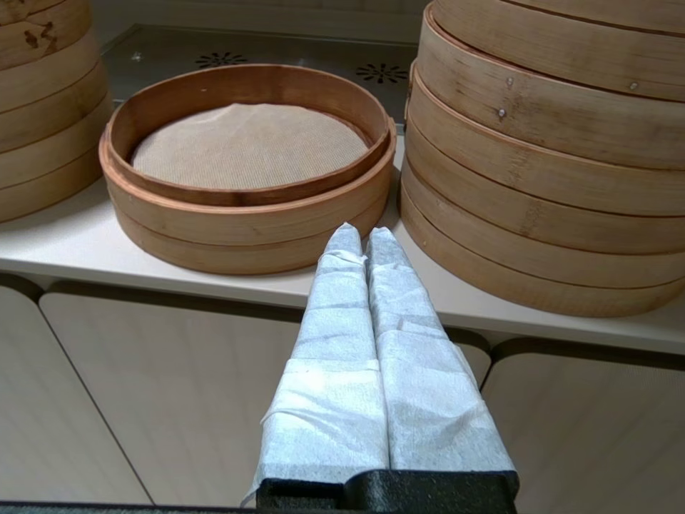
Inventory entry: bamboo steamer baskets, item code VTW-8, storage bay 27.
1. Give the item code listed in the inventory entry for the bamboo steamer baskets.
The item code listed for the bamboo steamer baskets is VTW-8.
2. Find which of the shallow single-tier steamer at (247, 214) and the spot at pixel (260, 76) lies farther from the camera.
spot at pixel (260, 76)
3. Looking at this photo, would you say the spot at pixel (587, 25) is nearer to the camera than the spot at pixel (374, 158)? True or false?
True
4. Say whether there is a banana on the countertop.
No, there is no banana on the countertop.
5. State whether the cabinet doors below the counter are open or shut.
The cabinet doors below the counter are shut.
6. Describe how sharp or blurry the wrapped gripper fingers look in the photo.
The wrapped gripper fingers look reasonably sharp, with the creases in their wrapping visible.
